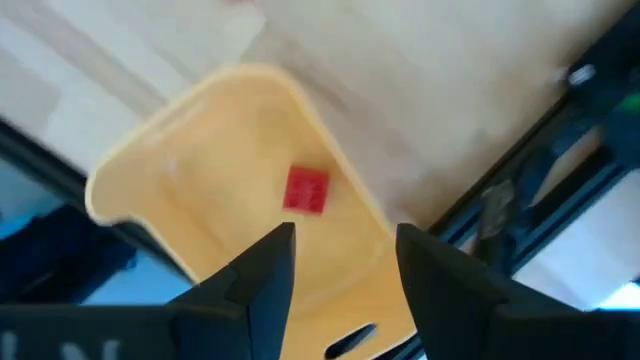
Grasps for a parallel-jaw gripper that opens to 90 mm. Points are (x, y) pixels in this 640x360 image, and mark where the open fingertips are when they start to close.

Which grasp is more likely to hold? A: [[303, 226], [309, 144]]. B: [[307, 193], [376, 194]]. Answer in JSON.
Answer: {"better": "A", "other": "finger_hits_object"}

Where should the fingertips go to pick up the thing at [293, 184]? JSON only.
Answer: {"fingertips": [[272, 184], [341, 190]]}

